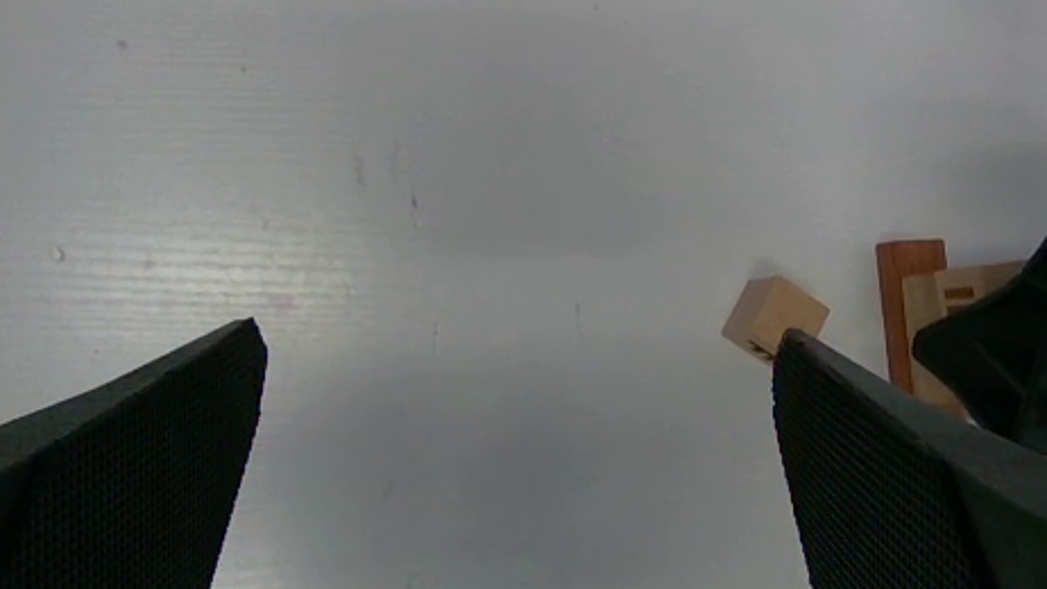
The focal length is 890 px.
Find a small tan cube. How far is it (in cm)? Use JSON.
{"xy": [769, 309], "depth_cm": 39.0}
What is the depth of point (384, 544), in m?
0.367
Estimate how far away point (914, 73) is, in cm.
45.7
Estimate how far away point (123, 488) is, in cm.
10.2
